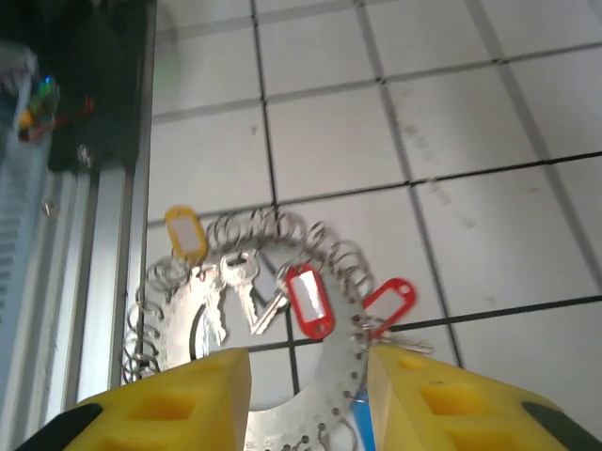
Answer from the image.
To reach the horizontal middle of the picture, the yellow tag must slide right.
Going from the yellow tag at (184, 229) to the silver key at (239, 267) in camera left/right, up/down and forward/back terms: 4 cm to the right, 3 cm down and 2 cm back.
